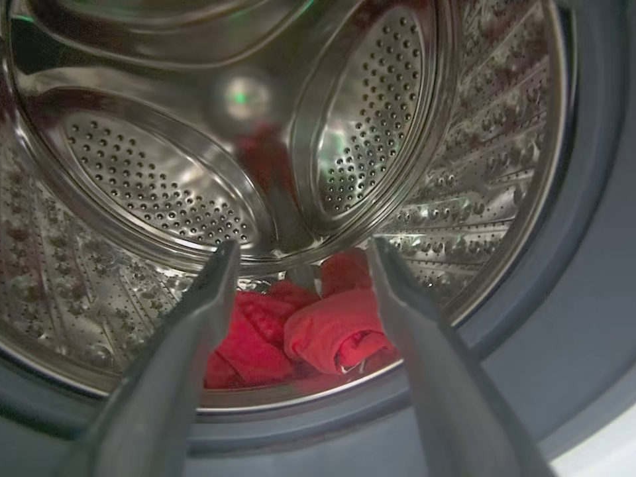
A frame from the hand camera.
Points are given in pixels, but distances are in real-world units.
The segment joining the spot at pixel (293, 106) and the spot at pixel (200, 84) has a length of 117 mm.
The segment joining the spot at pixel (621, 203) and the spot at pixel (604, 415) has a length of 95 mm.
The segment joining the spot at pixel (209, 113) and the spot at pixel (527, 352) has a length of 409 mm.
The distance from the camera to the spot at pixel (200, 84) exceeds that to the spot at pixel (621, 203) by 255 mm.
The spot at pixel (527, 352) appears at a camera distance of 182 mm.
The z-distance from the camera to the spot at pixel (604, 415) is 145 mm.
